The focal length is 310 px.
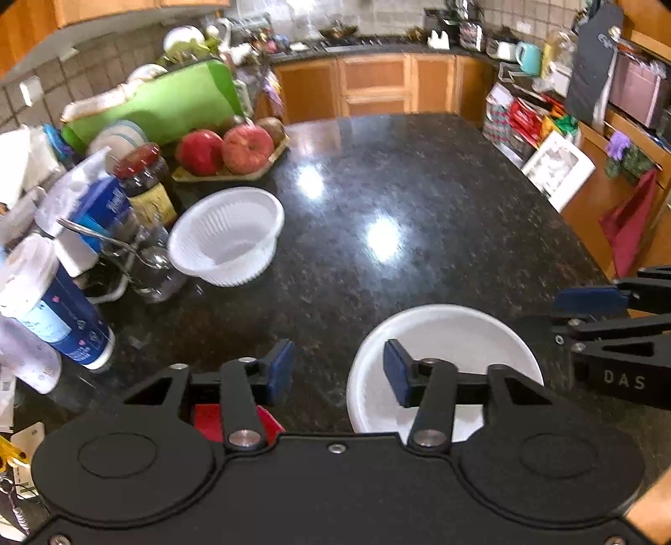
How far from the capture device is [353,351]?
264mm

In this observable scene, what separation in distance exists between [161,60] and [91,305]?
1.725m

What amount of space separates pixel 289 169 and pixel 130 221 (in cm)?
25.6

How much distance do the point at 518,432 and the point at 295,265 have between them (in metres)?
0.297

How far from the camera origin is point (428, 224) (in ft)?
1.183

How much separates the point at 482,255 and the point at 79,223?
467 mm

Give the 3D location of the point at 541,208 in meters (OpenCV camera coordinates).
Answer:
(0.288, -0.092, 0.369)

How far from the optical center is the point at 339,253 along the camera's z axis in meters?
0.341

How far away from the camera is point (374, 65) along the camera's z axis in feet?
6.729

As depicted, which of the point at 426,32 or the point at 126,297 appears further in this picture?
the point at 426,32

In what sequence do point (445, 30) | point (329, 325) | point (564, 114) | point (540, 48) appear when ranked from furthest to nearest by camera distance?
1. point (445, 30)
2. point (540, 48)
3. point (564, 114)
4. point (329, 325)

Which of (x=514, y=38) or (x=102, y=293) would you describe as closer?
(x=102, y=293)

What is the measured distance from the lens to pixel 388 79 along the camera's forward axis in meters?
2.156

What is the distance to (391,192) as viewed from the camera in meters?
0.408

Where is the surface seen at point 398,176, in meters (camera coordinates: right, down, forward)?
(0.087, -0.141, 0.431)

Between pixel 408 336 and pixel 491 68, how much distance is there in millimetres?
2825

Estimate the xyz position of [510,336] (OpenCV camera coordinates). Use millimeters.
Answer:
(113, 41, 181)

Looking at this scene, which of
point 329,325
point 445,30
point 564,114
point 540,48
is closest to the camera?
point 329,325

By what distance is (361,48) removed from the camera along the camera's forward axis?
1939mm

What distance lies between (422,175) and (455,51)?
7.846ft

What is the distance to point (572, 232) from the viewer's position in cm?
33.5

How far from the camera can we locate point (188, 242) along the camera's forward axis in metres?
0.318

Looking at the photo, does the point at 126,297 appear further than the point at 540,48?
No
